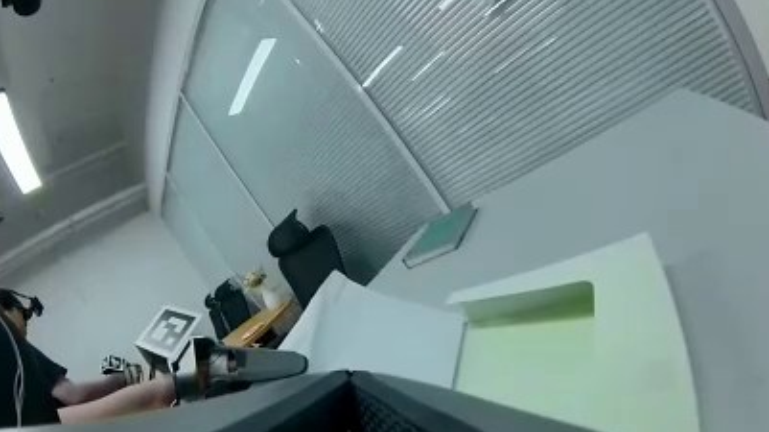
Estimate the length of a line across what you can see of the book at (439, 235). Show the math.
True size ≈ 20.5 cm
Opposite edges: (407, 252), (470, 220)
Size in pixels = √((470 − 407)² + (252 − 220)²) = 71 px
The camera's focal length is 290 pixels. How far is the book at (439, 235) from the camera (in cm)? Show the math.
Depth = focal length × true size / size in pixels = 290 × 20.5 / 71 = 83.7 cm
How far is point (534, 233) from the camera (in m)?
0.492
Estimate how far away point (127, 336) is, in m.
2.868
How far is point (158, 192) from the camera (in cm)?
304.7
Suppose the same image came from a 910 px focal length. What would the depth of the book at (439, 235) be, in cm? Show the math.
Depth = focal length × true size / size in pixels = 910 × 20.5 / 71 = 262.7 cm
